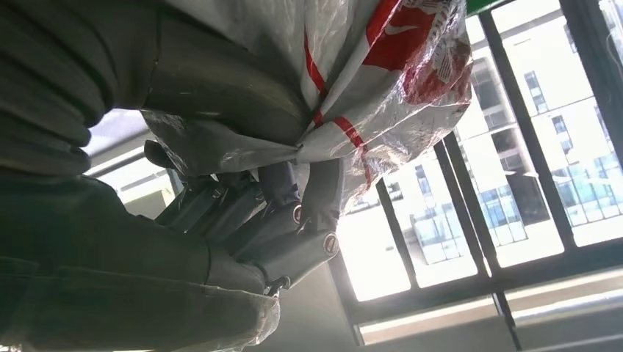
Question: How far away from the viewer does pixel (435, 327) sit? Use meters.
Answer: Depth: 2.24 meters.

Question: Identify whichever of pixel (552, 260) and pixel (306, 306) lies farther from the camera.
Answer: pixel (306, 306)

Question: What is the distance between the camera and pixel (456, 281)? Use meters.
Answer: I'd say 2.17 meters.

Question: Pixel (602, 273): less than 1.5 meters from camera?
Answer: no

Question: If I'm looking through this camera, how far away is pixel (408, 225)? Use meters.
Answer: I'd estimate 2.27 meters.

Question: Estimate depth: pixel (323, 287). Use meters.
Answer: 2.47 meters from the camera.

